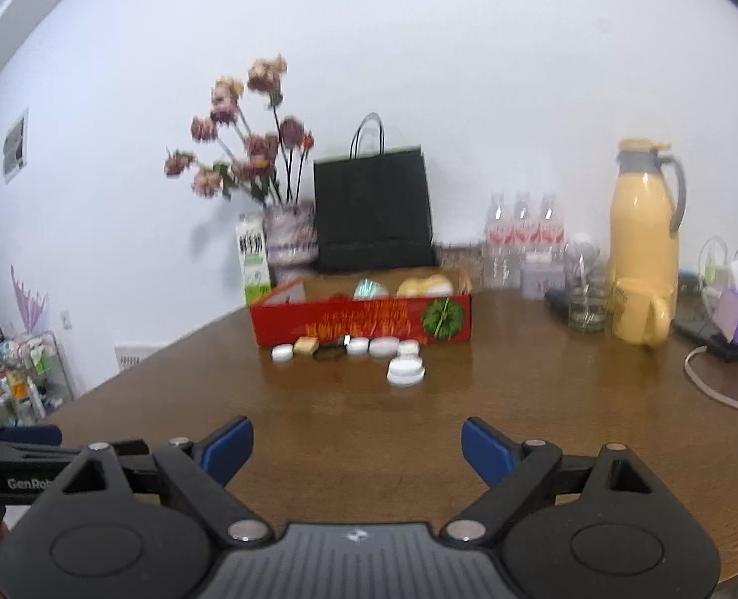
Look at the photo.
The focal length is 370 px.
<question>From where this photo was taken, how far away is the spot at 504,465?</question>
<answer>93 millimeters</answer>
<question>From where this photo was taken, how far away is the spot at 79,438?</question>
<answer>309 millimeters</answer>
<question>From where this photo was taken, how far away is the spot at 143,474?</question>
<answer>71 millimeters</answer>
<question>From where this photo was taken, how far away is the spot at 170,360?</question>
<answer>554 millimeters</answer>
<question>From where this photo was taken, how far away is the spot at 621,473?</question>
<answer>70 millimeters</answer>
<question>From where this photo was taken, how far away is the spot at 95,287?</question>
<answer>1208 millimeters</answer>
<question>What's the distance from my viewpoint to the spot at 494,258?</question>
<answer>801 millimeters</answer>
